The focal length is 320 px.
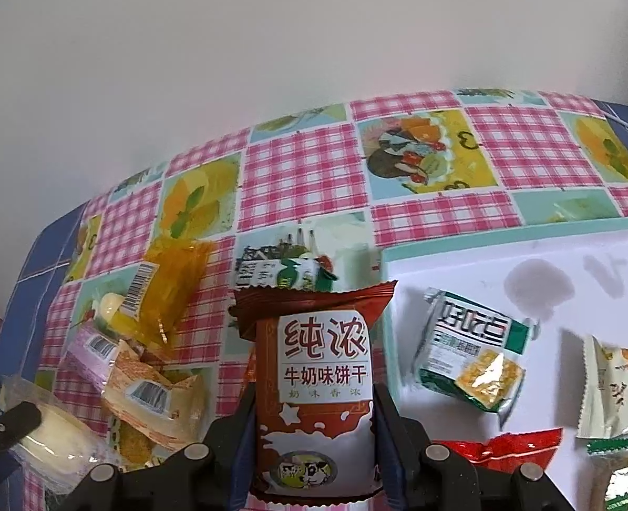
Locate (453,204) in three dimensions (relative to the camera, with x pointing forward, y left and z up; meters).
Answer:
(0.245, -0.113, 0.044)

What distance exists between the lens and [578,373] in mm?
142

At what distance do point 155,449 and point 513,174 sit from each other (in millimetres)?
378

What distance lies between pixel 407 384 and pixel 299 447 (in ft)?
0.364

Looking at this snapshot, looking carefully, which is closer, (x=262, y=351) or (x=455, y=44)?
(x=262, y=351)

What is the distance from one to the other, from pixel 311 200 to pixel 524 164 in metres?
0.204

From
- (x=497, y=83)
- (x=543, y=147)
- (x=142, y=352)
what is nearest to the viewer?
(x=142, y=352)

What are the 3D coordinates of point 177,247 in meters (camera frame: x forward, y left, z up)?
(0.261, 0.116, 0.010)

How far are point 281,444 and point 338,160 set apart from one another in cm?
26.6

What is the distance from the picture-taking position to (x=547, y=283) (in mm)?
183

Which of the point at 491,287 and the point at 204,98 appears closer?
the point at 491,287

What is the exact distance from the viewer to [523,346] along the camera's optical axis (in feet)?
0.462

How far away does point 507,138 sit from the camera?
0.881 feet

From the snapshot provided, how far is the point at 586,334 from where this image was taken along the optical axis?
0.504 ft

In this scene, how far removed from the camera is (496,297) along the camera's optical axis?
0.621 feet

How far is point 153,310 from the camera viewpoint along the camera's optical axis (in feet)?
0.755

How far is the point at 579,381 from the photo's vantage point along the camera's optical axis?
13.9 cm
